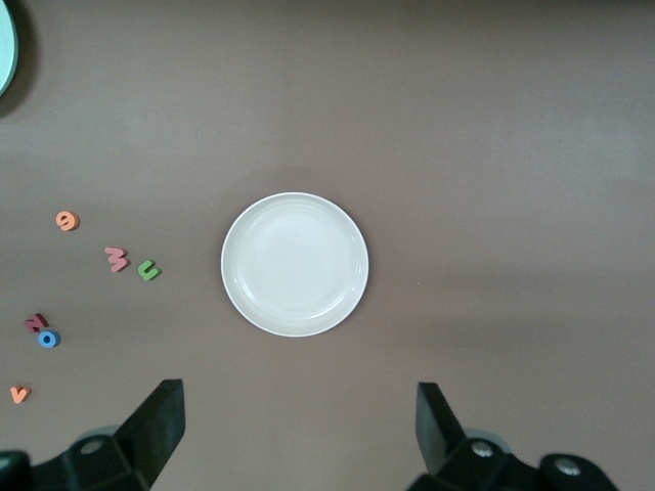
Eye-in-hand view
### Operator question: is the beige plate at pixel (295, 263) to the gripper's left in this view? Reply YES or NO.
YES.

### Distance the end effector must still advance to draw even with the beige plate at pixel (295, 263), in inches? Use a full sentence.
In the gripper's forward direction, the gap from the tips to the beige plate at pixel (295, 263) measures 15.3 inches.

